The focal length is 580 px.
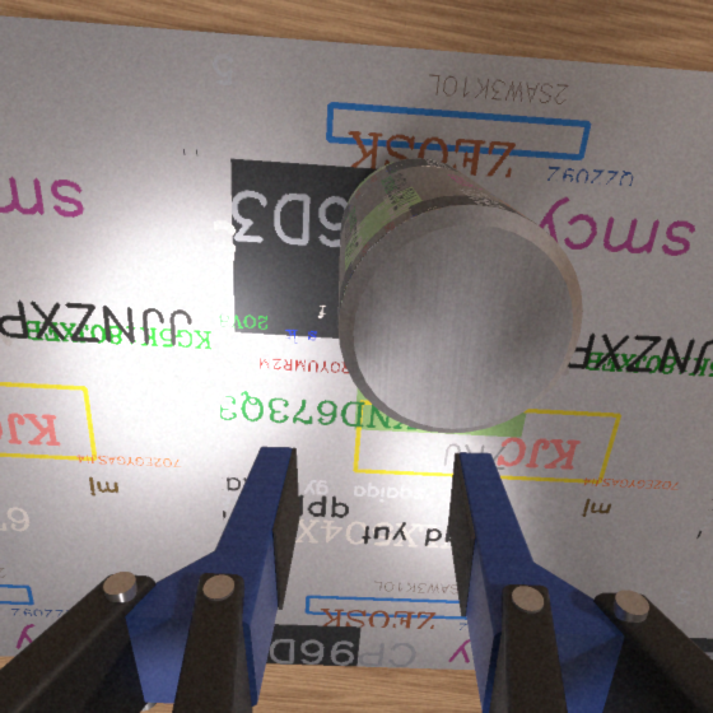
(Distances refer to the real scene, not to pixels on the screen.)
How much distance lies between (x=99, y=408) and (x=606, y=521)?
0.940 ft

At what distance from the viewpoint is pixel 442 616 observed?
1.198 feet

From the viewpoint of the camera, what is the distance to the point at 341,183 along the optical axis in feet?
0.840

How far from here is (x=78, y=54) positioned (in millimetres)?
233

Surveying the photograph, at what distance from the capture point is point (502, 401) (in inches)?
6.41

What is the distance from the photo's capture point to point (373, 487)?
32.3cm

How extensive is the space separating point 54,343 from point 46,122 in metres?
0.101

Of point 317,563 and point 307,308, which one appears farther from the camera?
point 317,563

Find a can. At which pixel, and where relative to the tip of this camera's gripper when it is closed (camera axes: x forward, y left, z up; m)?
(451, 301), offset (0.021, -0.020, 0.043)

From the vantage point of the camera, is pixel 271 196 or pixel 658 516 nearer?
pixel 271 196

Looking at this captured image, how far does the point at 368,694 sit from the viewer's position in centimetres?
39.8

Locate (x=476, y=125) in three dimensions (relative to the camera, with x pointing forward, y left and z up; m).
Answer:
(0.247, -0.051, 0.098)

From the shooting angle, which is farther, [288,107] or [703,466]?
[703,466]

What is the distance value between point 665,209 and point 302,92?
0.553 ft

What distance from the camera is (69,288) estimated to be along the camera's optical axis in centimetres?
27.3

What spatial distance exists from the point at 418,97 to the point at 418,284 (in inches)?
5.11

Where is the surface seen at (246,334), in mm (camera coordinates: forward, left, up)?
(284, 54, 11)

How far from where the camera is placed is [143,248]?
0.873 ft
